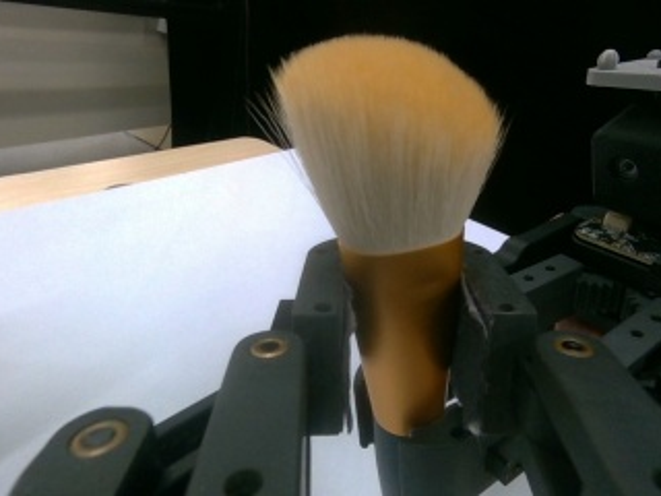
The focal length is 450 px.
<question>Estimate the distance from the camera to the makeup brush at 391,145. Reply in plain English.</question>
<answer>Somewhere near 69 millimeters.</answer>
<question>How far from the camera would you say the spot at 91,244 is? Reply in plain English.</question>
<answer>337 millimeters from the camera.</answer>
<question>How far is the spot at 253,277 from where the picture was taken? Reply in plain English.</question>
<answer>It's roughly 340 millimeters from the lens.</answer>
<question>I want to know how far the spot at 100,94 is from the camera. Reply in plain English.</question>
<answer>The depth is 1532 millimeters.</answer>
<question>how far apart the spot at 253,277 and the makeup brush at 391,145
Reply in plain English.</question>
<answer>Best guess: 282 millimeters.</answer>
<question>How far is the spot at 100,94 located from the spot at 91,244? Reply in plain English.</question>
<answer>Around 1429 millimeters.</answer>
